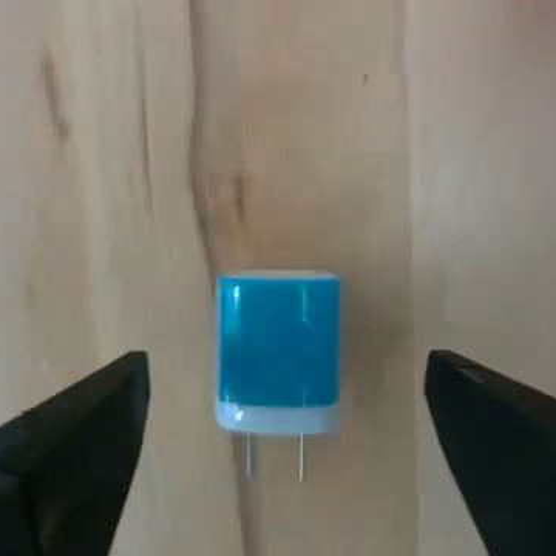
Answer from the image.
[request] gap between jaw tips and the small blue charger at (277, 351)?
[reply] 0.008 metres
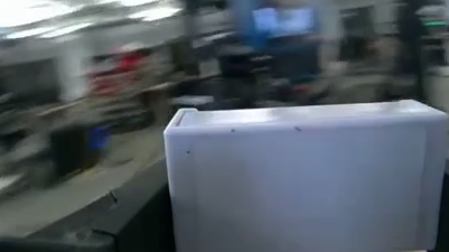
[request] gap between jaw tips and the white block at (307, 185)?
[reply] 0.032 metres
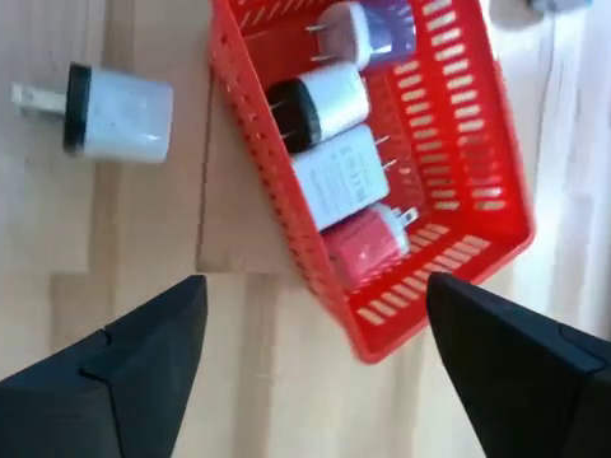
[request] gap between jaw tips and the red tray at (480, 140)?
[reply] 0.140 metres
